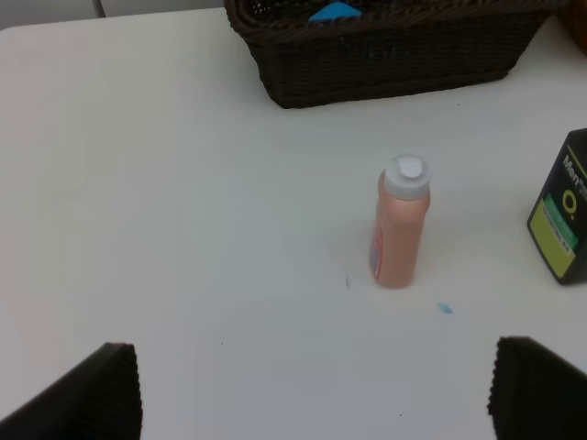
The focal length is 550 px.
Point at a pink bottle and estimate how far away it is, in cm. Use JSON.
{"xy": [403, 225], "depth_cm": 35.7}
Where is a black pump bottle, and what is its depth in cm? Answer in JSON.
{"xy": [564, 221], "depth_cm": 38.8}
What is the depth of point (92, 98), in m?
0.59
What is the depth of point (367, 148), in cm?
52.3
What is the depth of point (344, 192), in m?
0.49
